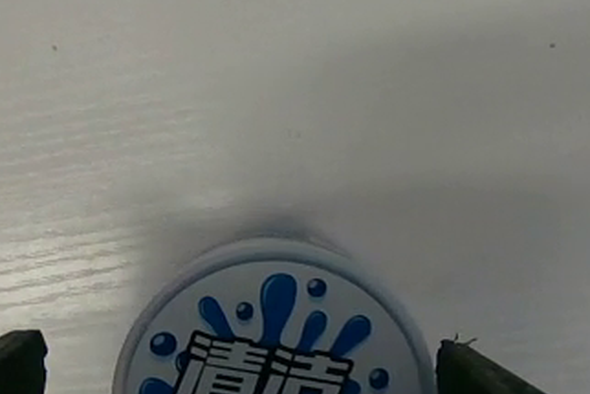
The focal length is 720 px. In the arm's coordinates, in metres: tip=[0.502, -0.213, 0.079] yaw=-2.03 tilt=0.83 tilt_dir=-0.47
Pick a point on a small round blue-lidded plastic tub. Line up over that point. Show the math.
Small round blue-lidded plastic tub: pixel (273, 382)
Spot straight below the gripper: (234, 354)
Error right in the picture ~ 0.008 m
Error up in the picture ~ -0.003 m
Picture right, in the arm's axes = (cos(yaw), sin(yaw)) = (cos(-2.03), sin(-2.03)) = (-0.443, -0.896)
Picture up, in the arm's axes = (-sin(yaw), cos(yaw)) = (0.896, -0.443)
Move = error right * picture right + error up * picture up = 0.008 * (-0.443, -0.896) + (-0.003) * (0.896, -0.443) = (-0.006, -0.006) m
New position = tip + move = (0.502, -0.213) + (-0.006, -0.006) = (0.496, -0.219) m
Length of the move = sqrt((-0.006)**2 + (-0.006)**2) = 0.008 m
Lined up before the move (within 0.02 m)? 0.008 < 0.02, so yes
